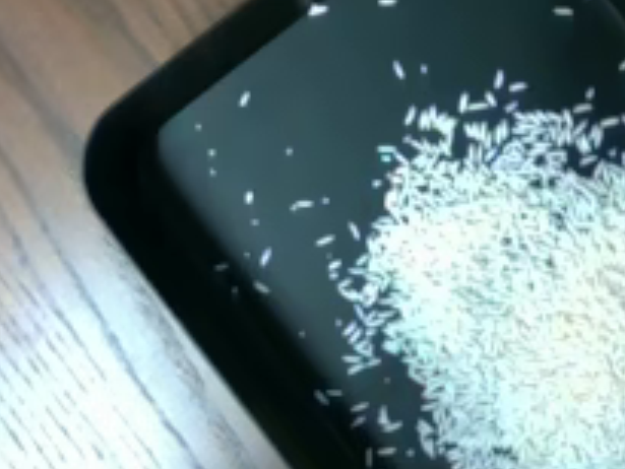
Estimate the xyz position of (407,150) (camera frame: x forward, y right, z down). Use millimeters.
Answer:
(350, 33, -30)

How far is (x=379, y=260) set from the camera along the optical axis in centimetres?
35.5

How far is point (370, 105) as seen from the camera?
34.9 centimetres

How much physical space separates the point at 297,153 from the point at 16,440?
152mm

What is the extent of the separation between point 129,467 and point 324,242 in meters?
0.11

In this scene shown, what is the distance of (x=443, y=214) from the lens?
351 millimetres

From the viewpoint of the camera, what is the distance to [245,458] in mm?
369

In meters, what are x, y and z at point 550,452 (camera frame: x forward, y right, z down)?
(0.358, 0.083, 0.076)

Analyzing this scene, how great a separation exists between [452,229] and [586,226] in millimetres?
46

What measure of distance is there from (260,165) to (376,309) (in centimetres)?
6.6

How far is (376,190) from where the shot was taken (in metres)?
0.35

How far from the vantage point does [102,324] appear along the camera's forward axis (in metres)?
0.37

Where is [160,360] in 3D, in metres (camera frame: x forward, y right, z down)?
(0.367, -0.057, 0.046)

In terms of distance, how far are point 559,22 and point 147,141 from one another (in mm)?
150

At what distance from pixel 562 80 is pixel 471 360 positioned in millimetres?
103

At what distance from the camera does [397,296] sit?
14.02 inches

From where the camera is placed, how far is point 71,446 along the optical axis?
373 mm

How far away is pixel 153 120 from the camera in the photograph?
0.35 meters
